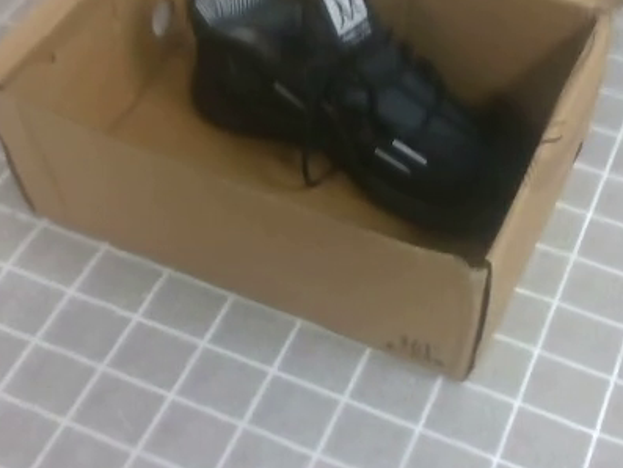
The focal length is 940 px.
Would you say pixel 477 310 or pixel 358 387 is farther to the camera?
pixel 358 387

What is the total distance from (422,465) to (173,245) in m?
0.205

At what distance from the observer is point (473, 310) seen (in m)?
0.491

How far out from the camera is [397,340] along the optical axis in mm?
556

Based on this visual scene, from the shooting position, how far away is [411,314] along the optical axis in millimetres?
524

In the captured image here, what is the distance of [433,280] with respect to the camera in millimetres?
485

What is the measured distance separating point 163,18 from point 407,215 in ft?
0.798

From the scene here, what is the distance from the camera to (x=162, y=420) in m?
0.562

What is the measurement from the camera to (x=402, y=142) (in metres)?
0.614

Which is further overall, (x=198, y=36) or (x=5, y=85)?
(x=198, y=36)

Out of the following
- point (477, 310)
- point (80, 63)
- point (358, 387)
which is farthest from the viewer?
point (80, 63)

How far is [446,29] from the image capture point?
636 millimetres

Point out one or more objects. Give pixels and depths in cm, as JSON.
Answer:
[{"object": "shoe box", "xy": [270, 245], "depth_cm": 53.5}]

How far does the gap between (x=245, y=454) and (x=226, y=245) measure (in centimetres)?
12.2

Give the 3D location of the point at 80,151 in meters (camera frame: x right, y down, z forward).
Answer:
(-0.132, -0.047, 0.555)

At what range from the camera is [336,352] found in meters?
0.585

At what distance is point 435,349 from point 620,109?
27.4 cm

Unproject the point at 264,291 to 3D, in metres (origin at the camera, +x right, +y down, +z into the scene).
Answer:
(-0.029, 0.036, 0.588)
